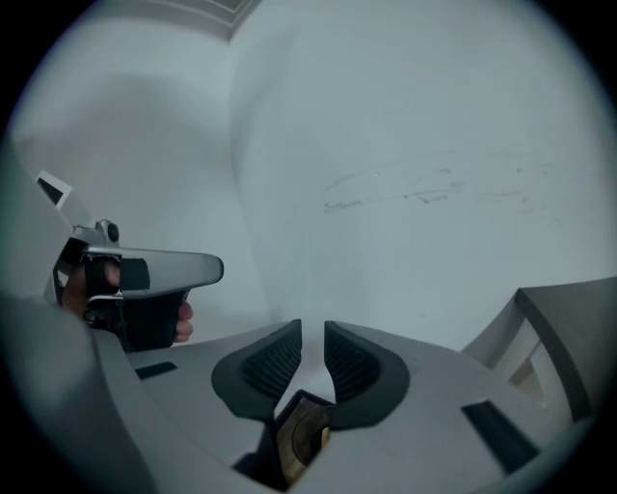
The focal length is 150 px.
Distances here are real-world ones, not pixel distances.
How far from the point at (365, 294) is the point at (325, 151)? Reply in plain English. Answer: The distance is about 10.2 inches.
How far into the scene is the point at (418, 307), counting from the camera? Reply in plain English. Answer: 8.1 inches from the camera.
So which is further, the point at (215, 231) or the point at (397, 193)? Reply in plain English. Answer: The farther one is the point at (215, 231).
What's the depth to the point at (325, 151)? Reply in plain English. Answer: Close to 8.4 inches.
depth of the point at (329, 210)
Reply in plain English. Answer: 9.6 inches from the camera.
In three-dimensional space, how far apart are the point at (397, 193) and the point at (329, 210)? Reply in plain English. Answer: ~4.4 inches
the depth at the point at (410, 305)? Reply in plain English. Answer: Maybe 8.4 inches.
